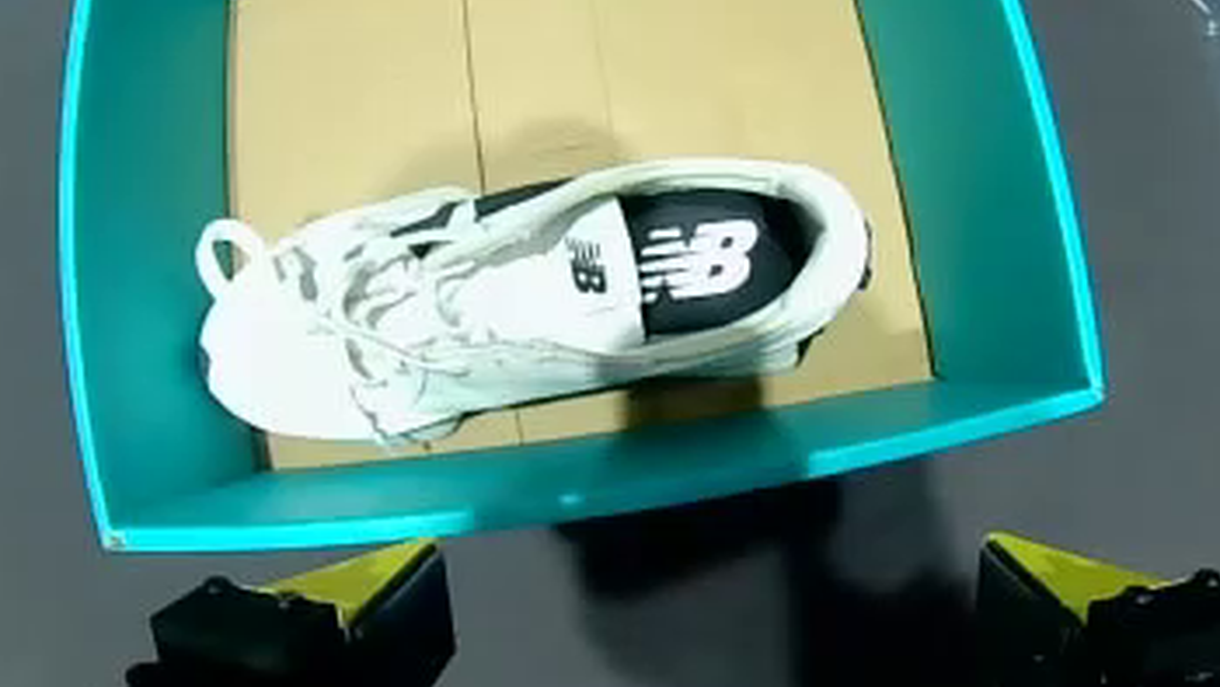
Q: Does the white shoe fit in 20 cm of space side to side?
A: Yes.
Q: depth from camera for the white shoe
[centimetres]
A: Roughly 26 cm.
